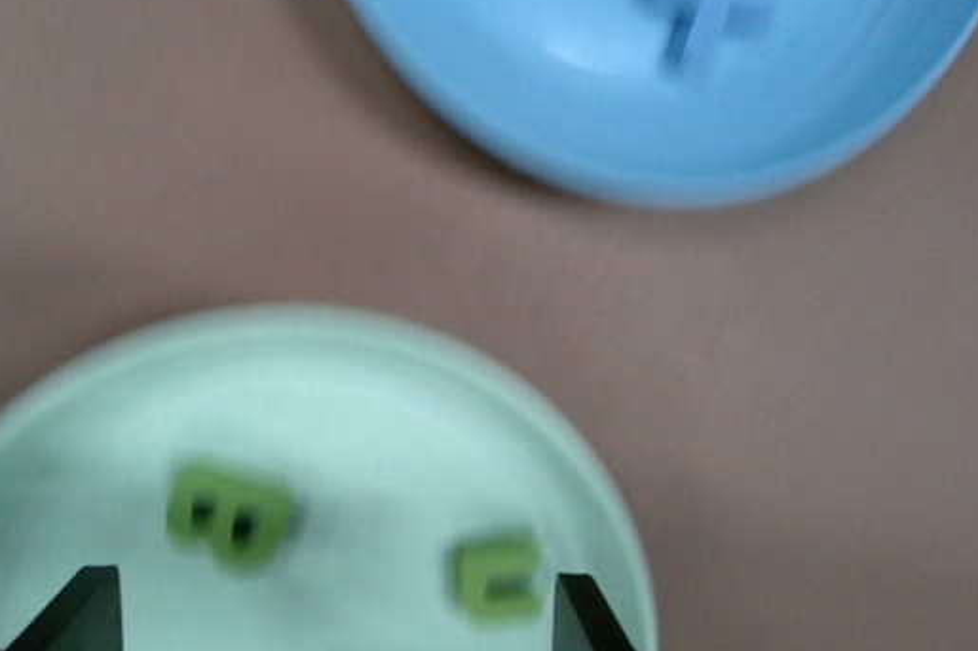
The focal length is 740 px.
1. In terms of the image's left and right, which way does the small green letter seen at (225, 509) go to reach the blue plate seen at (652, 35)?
right
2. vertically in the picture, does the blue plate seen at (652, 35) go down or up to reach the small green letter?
down
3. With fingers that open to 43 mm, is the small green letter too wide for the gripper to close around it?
no
